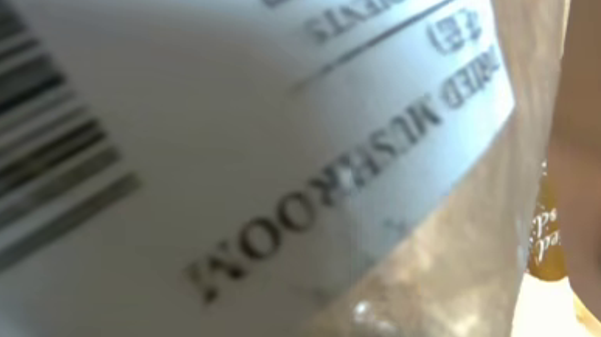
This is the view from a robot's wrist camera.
Q: Could you estimate how far the spot at pixel (589,10) is from the camera? Answer in a sentence.
A: That's 45.3 cm.
Q: Estimate the true distance between the spot at pixel (581,73) and the spot at pixel (583,24). Tell me briefly.
A: About 6.6 cm.
Q: Depth to the spot at pixel (592,170), please. Answer in a sentence.
A: That's 59.4 cm.
Q: Would you say the spot at pixel (578,58) is behind the spot at pixel (578,185), depth-wise, from the camera's view? Yes or no?
A: no
Q: Depth-wise, the spot at pixel (583,98) or the spot at pixel (583,24): which comes first? Answer in a sentence.
A: The spot at pixel (583,24) is nearer the lens.
